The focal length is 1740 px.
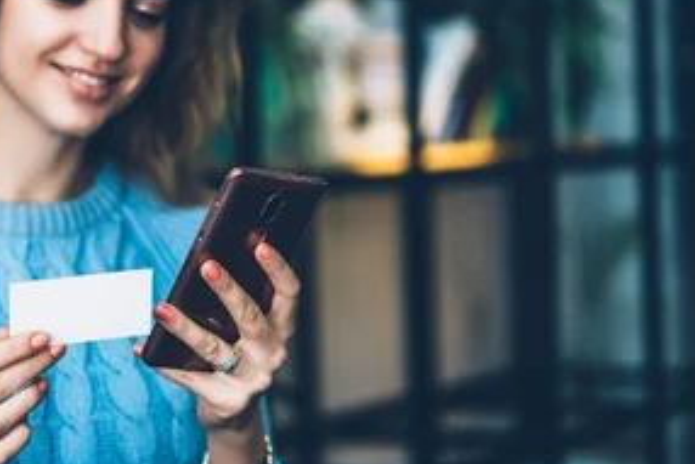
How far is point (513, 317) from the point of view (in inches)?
229

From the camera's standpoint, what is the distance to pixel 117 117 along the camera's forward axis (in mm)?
1913

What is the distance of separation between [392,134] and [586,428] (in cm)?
117

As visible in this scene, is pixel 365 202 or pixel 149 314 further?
pixel 365 202

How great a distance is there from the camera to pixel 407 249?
4.28 metres

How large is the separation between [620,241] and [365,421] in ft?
4.19

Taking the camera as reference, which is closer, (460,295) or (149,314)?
(149,314)

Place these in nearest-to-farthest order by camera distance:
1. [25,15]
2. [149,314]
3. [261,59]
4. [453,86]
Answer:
[149,314]
[25,15]
[261,59]
[453,86]

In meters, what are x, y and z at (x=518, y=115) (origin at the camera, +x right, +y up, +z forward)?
(0.49, 0.34, 5.04)

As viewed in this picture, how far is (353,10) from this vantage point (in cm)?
449

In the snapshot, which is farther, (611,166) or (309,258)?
(611,166)

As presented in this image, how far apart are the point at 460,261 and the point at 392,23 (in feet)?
4.43

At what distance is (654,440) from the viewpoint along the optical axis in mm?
5412

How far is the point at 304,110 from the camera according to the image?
425 centimetres

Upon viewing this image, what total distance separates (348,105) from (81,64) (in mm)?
2731

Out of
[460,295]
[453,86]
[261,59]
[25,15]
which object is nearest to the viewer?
[25,15]

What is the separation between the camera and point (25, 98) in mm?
1701

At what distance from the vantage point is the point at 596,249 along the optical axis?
593cm

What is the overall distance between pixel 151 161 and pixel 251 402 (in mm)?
480

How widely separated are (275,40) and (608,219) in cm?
206

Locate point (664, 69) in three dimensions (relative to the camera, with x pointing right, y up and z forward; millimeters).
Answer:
(1073, 554, 5998)

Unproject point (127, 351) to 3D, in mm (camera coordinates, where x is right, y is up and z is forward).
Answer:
(-222, -120, 1749)

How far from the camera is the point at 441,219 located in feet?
18.5
